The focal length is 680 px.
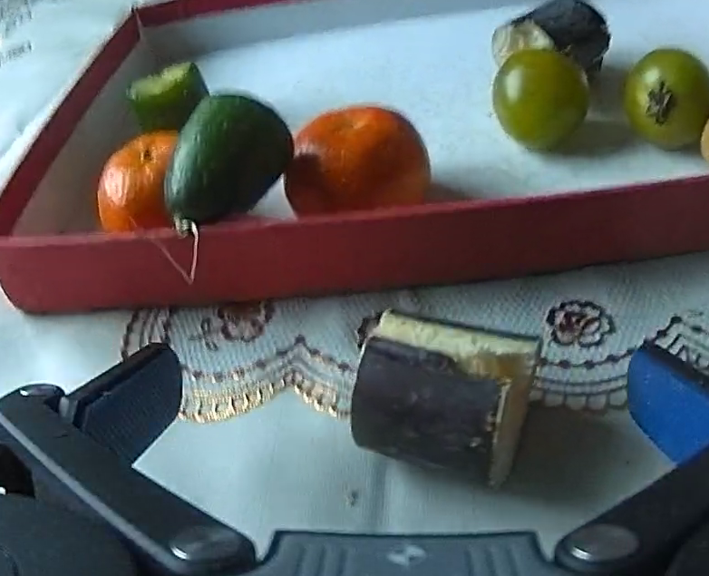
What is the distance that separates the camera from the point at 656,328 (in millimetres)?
168

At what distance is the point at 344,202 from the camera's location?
0.190 m

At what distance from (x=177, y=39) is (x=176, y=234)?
7.56 inches

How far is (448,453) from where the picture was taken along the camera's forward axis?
13.7cm

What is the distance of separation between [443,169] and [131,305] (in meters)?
0.114

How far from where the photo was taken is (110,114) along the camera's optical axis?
0.289 meters

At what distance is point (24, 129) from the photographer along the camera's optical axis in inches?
12.49

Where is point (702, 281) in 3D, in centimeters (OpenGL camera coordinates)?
(9.8, -0.1, -17.5)

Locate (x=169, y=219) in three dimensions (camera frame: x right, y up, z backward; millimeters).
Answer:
(-56, 20, -199)

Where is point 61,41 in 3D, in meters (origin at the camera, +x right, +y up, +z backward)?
(-0.200, 0.157, -0.401)

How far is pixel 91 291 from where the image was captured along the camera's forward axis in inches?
7.93

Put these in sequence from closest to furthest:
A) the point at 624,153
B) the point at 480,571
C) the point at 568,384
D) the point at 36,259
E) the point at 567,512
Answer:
the point at 480,571 < the point at 567,512 < the point at 568,384 < the point at 36,259 < the point at 624,153

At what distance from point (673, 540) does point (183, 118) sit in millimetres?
230

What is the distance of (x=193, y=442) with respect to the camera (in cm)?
17.2

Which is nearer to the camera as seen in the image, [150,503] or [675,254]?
[150,503]

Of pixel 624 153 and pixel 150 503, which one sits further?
pixel 624 153

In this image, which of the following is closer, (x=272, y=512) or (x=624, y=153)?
(x=272, y=512)

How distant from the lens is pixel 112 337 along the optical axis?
0.669 ft

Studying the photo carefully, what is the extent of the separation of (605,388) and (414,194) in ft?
0.260

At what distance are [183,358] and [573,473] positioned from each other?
11.2 cm

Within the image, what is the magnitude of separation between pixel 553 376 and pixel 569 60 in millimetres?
115

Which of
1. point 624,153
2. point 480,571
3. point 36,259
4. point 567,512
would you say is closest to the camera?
point 480,571

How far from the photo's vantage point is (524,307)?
0.183m
